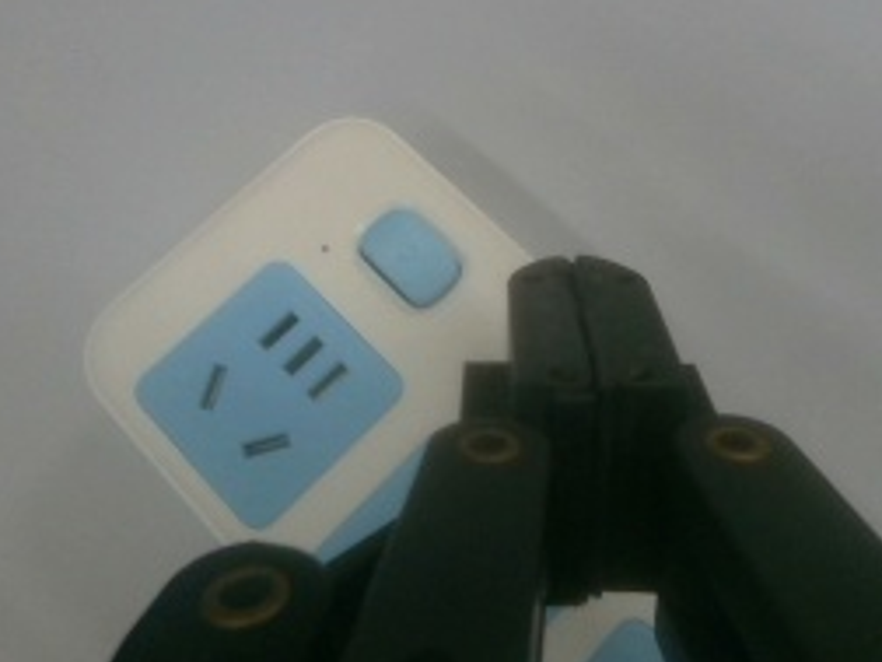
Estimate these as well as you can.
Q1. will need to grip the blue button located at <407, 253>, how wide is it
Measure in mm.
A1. approximately 13 millimeters

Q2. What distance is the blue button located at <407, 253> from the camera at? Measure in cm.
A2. approximately 13.6 centimeters

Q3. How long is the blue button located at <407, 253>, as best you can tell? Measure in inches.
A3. approximately 0.7 inches

